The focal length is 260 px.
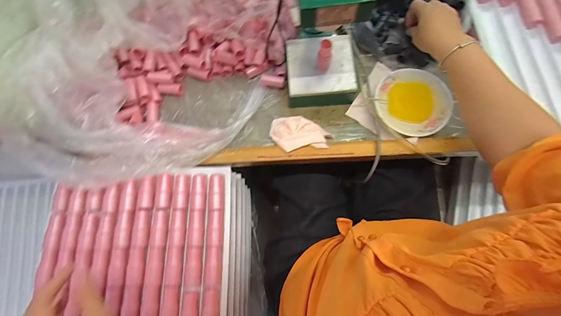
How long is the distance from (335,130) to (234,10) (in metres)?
0.305

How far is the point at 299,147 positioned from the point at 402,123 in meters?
0.198

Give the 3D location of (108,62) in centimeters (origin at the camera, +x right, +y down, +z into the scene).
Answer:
(-29.1, -16.2, 44.3)

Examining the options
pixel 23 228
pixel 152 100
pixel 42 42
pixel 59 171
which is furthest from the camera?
pixel 23 228

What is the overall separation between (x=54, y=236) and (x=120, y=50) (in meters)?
0.364

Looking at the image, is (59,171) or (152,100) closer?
(59,171)

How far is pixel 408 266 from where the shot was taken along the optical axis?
0.258 metres

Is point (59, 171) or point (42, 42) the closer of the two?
point (59, 171)

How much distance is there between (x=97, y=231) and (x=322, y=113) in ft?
1.452

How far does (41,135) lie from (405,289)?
53.0 cm

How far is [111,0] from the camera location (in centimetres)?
47.1

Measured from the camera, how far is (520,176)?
0.324 meters

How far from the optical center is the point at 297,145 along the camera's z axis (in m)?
0.475

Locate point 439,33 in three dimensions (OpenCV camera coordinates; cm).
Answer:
(26.2, -20.5, 43.1)

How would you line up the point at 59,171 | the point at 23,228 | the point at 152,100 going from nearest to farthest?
the point at 59,171 → the point at 152,100 → the point at 23,228

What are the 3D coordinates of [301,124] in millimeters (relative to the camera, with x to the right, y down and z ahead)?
(39, -62, 490)

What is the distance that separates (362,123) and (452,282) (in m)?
0.327

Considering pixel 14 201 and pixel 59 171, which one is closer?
pixel 59 171

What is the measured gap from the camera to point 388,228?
1.459ft

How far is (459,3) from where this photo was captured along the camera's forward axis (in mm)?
502

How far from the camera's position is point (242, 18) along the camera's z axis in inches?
20.00

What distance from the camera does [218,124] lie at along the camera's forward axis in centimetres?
52.5

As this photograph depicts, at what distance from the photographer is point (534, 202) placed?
303mm
